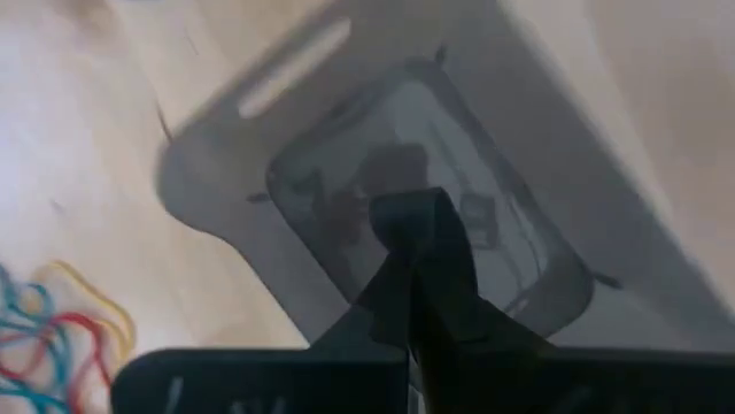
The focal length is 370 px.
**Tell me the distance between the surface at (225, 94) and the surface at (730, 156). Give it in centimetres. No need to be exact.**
It comes to 27 cm.

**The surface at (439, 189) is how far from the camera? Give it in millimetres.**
It's roughly 202 mm from the lens.

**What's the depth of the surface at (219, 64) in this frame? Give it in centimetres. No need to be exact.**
The depth is 21 cm.

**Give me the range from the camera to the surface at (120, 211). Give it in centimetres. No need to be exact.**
Roughly 22 cm.

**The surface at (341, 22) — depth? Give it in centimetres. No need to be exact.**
Estimated at 20 cm.

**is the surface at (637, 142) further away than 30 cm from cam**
nope

